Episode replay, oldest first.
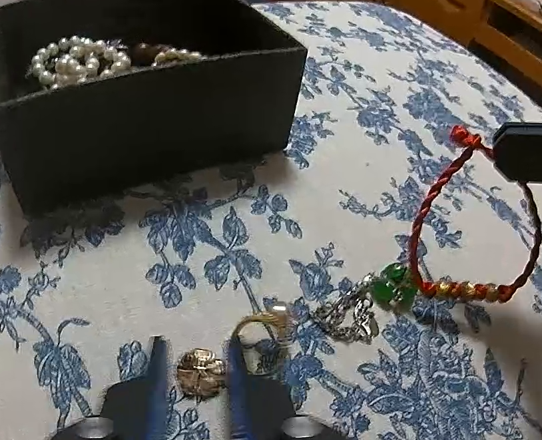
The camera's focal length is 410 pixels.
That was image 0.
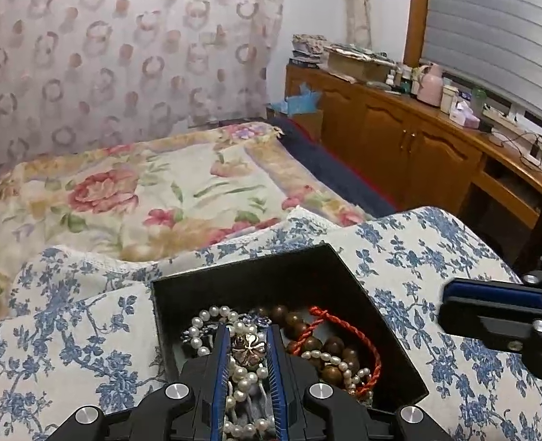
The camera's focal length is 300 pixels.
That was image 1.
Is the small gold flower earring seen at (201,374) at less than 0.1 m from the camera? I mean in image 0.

No

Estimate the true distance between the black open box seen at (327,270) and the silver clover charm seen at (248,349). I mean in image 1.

0.081 m

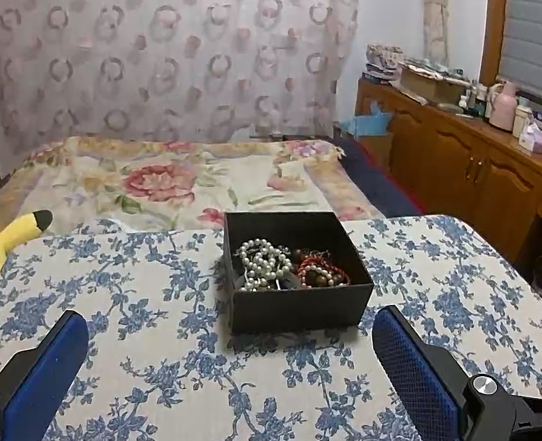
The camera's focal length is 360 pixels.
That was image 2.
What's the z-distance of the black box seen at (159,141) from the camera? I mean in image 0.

0.158 m

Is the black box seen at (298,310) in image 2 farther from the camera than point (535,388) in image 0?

Yes

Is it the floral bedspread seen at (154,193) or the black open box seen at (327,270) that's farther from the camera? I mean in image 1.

The floral bedspread

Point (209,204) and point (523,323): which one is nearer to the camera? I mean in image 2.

Point (523,323)

